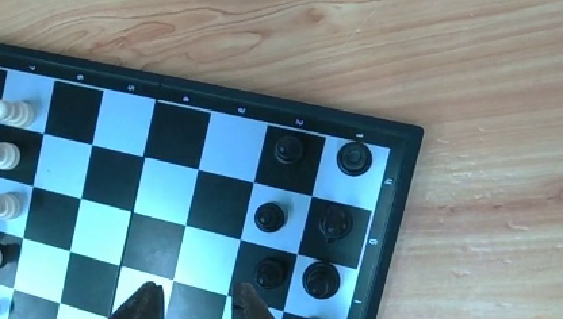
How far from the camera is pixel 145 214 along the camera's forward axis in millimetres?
319

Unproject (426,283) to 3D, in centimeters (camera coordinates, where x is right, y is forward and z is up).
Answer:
(7.7, 31.4, -6.7)

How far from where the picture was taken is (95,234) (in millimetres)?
322

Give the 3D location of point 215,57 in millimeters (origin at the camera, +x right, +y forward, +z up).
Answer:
(-38, 336, 57)

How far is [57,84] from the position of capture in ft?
1.08

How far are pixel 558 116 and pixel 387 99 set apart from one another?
0.08m

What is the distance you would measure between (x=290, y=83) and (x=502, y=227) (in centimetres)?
13.5

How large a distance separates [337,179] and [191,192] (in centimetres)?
7.9

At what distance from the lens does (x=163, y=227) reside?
1.040ft

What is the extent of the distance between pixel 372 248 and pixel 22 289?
20.4 centimetres

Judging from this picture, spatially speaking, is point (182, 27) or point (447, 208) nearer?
point (447, 208)

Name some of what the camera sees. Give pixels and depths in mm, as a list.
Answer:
- board (190, 156): 318 mm

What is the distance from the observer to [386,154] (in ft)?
1.00

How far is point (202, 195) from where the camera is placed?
316 mm

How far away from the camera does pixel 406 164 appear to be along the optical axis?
30.5cm

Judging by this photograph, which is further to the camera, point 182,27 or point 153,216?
point 182,27

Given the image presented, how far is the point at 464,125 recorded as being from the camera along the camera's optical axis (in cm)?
31.7
